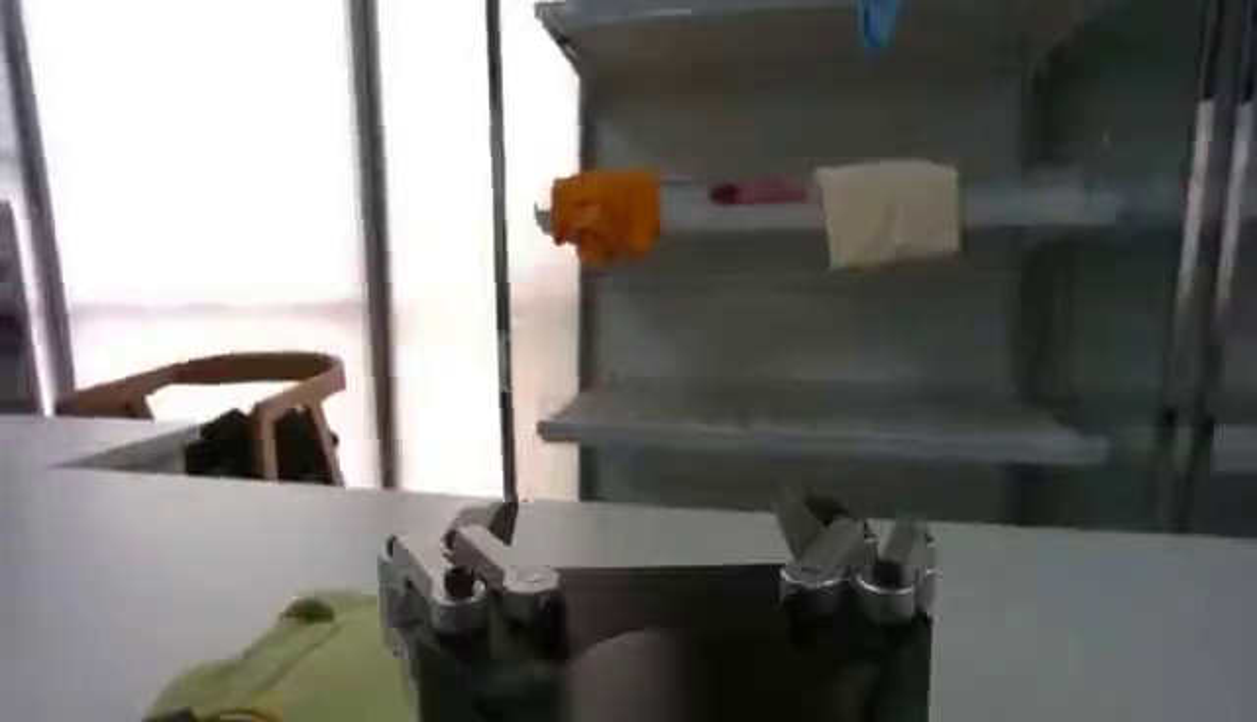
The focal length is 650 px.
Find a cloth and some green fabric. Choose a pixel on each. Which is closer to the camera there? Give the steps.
Cloth: at (888, 199), depth: about 98.1 cm
Green fabric: at (321, 642), depth: about 34.1 cm
Comparison: 34.1 < 98.1
Answer: green fabric
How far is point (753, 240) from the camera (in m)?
1.378
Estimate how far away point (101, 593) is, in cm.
42.6
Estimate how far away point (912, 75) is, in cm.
128.8
